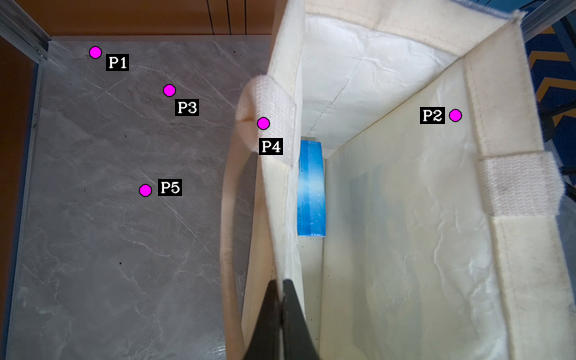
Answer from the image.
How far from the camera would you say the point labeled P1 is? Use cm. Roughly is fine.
Approximately 39 cm.
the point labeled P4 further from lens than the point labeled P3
No.
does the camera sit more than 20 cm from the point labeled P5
Yes.
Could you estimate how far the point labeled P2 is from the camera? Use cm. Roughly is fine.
Approximately 16 cm.
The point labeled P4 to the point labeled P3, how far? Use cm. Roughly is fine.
Approximately 39 cm.
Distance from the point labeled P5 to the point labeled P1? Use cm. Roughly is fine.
Approximately 28 cm.
